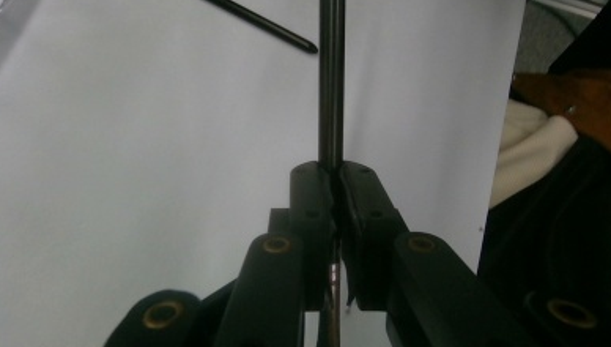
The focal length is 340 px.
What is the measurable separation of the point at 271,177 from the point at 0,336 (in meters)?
0.16

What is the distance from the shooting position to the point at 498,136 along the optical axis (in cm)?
22.4

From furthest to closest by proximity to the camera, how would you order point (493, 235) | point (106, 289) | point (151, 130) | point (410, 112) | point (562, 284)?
point (493, 235), point (562, 284), point (410, 112), point (151, 130), point (106, 289)

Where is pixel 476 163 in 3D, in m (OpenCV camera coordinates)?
(0.108, -0.007, 0.217)

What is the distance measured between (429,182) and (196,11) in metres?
0.19

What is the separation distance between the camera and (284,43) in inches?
8.82

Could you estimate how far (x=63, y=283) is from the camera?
0.18m

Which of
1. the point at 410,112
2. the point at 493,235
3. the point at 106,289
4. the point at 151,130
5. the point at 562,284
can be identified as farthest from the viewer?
the point at 493,235

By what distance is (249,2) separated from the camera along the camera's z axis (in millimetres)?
229

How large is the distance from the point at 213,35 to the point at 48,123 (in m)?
0.11

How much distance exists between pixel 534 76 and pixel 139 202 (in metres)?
0.41

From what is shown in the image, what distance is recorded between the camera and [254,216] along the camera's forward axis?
196 millimetres

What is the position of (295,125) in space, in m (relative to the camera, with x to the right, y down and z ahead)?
(-0.007, -0.030, 0.211)

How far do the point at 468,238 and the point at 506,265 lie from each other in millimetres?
93

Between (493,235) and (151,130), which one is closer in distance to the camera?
(151,130)

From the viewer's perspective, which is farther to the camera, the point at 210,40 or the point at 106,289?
the point at 210,40

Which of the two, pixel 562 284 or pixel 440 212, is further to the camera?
pixel 562 284

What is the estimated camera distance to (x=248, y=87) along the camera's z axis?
0.702ft

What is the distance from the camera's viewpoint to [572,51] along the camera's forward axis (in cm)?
39.2

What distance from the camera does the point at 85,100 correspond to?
0.659 ft

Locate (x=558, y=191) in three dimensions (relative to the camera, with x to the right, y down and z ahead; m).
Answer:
(0.202, 0.014, 0.276)

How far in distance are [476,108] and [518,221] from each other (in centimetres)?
10.9

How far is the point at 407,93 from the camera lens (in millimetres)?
224
